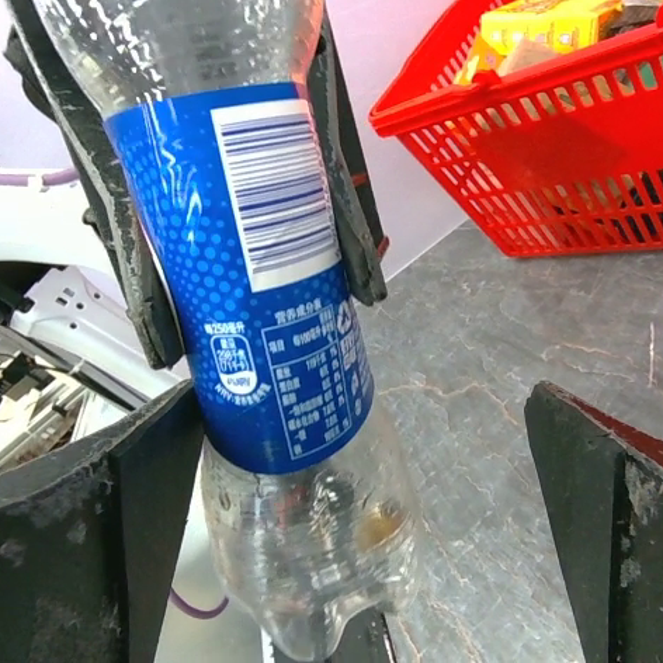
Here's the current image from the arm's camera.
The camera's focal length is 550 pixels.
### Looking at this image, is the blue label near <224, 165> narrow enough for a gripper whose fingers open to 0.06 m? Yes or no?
Yes

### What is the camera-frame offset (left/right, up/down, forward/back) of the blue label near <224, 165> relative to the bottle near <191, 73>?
0.005 m to the right, 0.015 m down and 0.004 m forward

